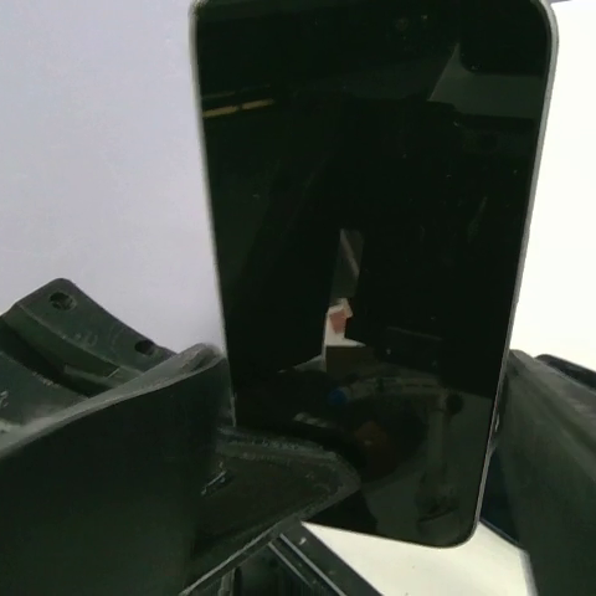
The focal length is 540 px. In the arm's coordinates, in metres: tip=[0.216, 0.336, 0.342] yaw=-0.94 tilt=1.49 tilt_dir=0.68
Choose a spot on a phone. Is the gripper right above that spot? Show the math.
Phone: at (373, 99)
Going straight down, the gripper lands at: (358, 361)
Error right in the picture ≈ 0.041 m
Error up in the picture ≈ 0.024 m
Picture right, in the arm's axes = (cos(yaw), sin(yaw)) = (cos(-0.94), sin(-0.94)) = (0.590, -0.808)
Picture up, in the arm's axes = (-sin(yaw), cos(yaw)) = (0.808, 0.590)
Move = error right * picture right + error up * picture up = 0.041 * (0.590, -0.808) + 0.024 * (0.808, 0.590) = (0.044, -0.019) m
New position = tip + move = (0.216, 0.336) + (0.044, -0.019) = (0.260, 0.317) m
Length of the move = sqrt(0.044^2 + (-0.019)^2) = 0.048 m
Lined up (within 0.02 m)? 0.048 >= 0.02, so no
